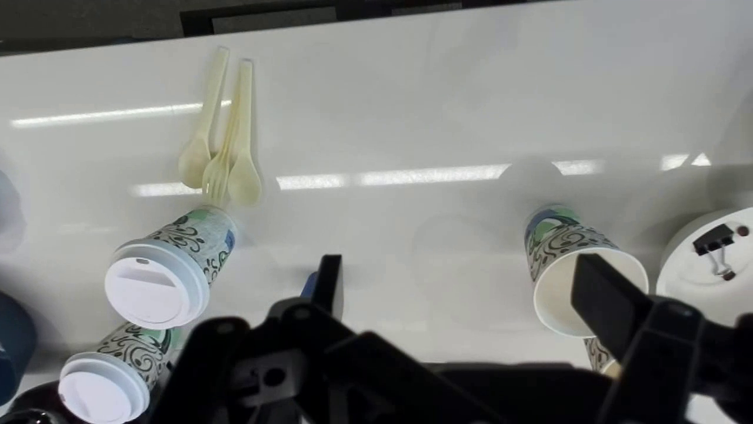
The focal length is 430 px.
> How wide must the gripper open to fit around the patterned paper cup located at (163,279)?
approximately 0.085 m
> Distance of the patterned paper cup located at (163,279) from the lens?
approximately 0.366 m
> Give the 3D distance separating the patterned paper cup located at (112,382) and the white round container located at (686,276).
approximately 0.591 m
